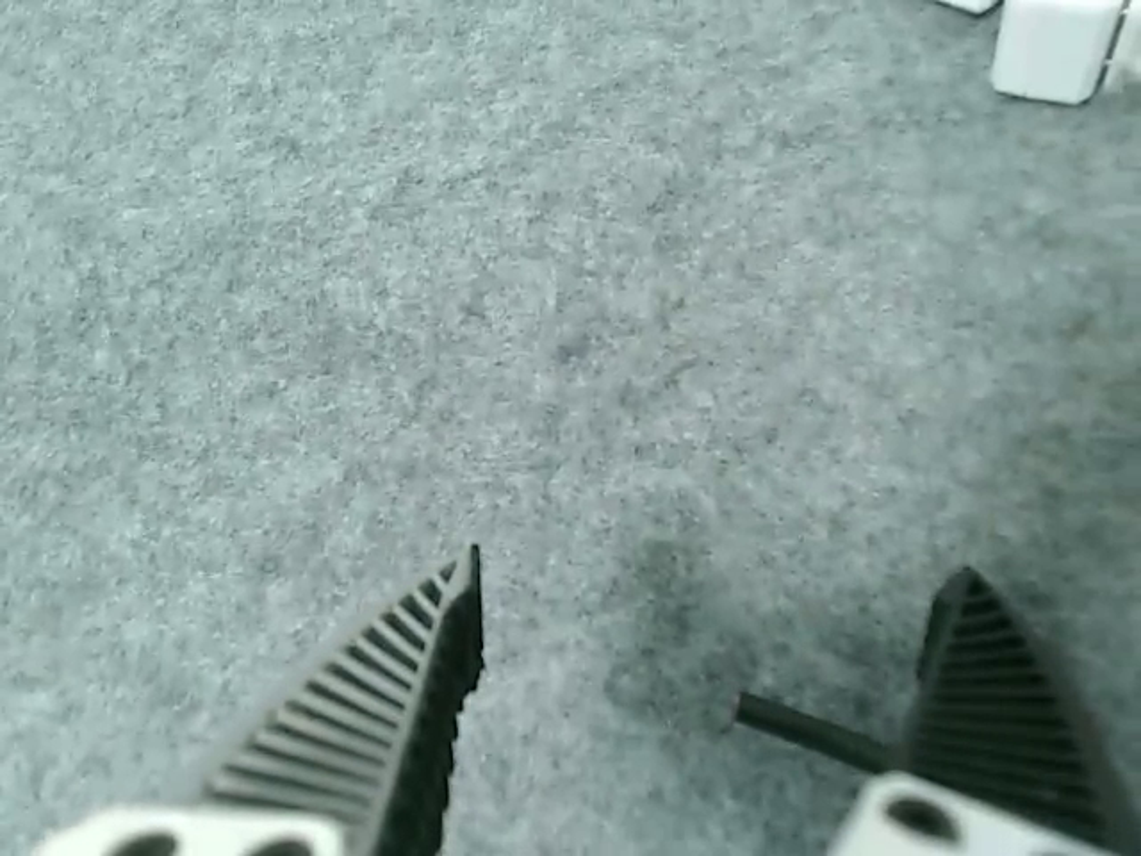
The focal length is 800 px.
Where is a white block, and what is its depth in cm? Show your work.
Pixel: (1052, 36)
Edge pixels: (998, 37), (1107, 54)
Size in the image = sqrt((1107 - 998)^2 + (54 - 37)^2) = 110 px
Physical size: about 1.9 cm
Depth = focal length * physical size / size in the image = 800 * 1.9 / 110 = 13.8 cm
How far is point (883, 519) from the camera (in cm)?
13.8
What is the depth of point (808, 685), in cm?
13.6
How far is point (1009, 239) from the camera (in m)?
0.147
